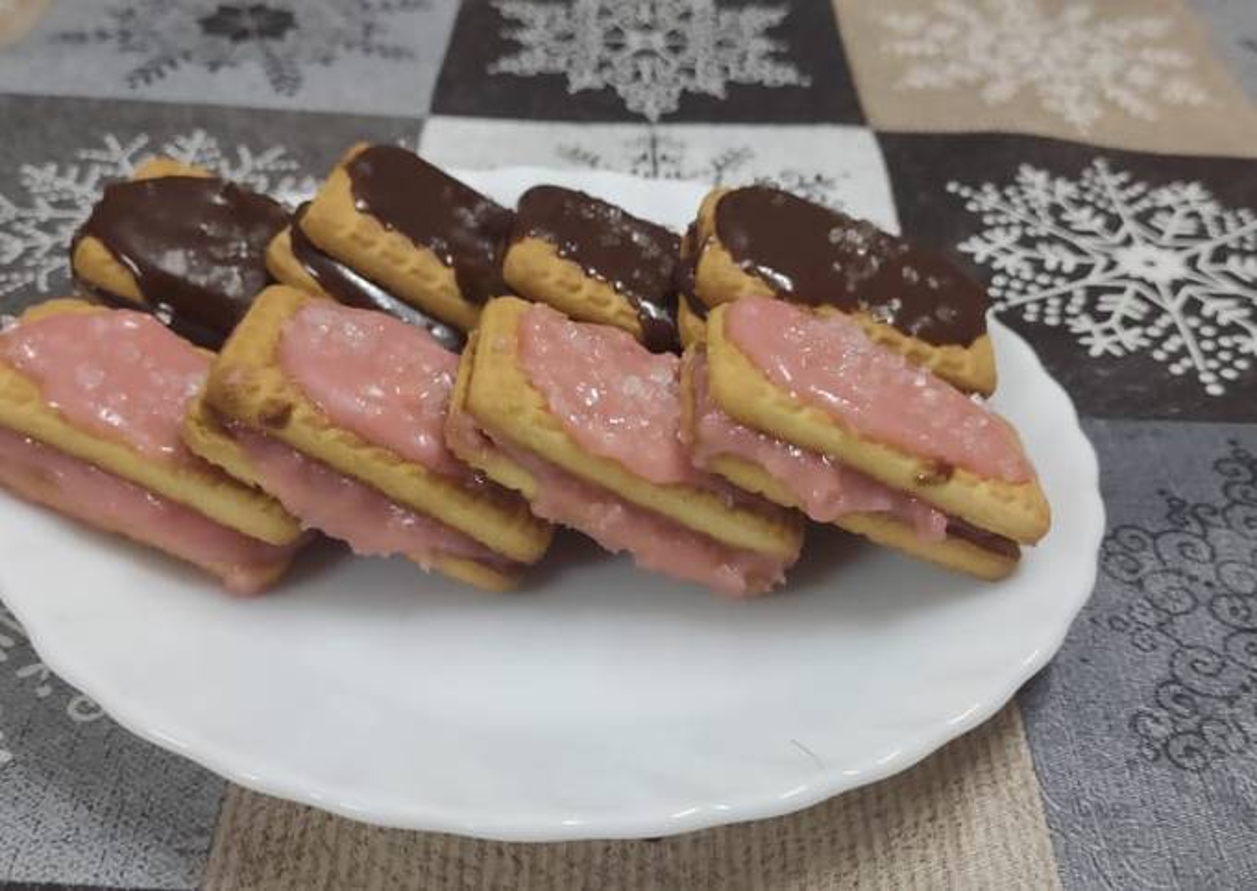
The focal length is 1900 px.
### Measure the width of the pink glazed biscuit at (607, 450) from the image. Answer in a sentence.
The pink glazed biscuit at (607, 450) is roughly 3.2 centimeters across.

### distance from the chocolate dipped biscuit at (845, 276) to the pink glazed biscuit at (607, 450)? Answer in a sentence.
The straight-line distance between the chocolate dipped biscuit at (845, 276) and the pink glazed biscuit at (607, 450) is 5.6 centimeters.

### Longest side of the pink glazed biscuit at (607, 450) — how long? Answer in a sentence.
The longest visible dimension of the pink glazed biscuit at (607, 450) is 6.1 centimeters.

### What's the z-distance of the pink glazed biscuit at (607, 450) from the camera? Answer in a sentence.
Judging by eye, the pink glazed biscuit at (607, 450) is 29.5 centimeters from the camera.

